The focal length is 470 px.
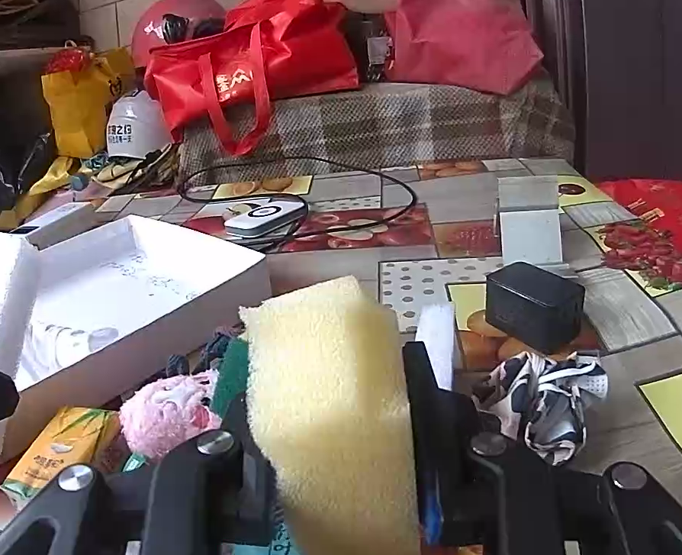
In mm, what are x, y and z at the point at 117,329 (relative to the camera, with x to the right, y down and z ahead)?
(-182, 45, 355)

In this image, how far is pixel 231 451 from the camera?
7.9 cm

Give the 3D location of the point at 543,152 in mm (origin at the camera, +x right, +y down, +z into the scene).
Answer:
(345, -208, 730)

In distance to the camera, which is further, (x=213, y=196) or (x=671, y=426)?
(x=213, y=196)

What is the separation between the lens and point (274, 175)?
849 mm

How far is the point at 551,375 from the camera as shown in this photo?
0.21 meters

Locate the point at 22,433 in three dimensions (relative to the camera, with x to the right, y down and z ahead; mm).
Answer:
(-194, 100, 230)

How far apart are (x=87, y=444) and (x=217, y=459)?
0.572 ft

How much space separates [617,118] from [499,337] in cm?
62.3

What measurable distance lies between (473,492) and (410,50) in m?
0.79

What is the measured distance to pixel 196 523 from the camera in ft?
0.20

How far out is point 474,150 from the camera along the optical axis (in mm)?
747

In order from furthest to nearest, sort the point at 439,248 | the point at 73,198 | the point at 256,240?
the point at 73,198 → the point at 256,240 → the point at 439,248

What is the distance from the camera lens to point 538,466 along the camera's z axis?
72 mm

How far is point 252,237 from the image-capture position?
0.52 m

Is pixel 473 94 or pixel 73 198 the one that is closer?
pixel 473 94

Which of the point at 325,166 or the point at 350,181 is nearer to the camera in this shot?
the point at 350,181

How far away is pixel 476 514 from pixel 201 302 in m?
0.28

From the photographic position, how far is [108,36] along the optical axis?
3.487ft

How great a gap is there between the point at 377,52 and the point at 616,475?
0.96 meters

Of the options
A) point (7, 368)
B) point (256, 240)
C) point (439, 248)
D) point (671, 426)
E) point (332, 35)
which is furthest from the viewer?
point (332, 35)

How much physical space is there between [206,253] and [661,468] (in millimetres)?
384

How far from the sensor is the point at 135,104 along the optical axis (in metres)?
0.92
